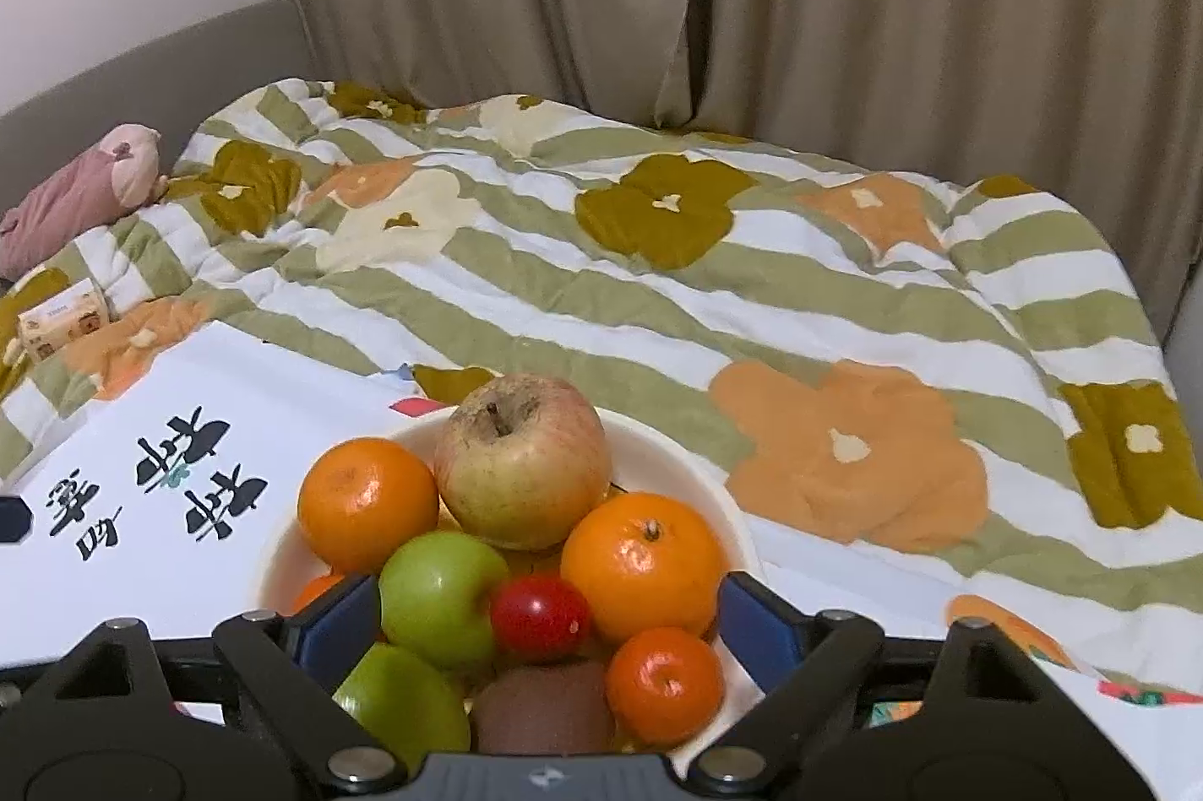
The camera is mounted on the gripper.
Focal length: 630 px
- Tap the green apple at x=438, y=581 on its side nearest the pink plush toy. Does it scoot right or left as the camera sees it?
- right
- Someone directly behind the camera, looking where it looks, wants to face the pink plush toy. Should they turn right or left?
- left
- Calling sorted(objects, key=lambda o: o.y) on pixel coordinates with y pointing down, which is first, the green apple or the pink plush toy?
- the pink plush toy
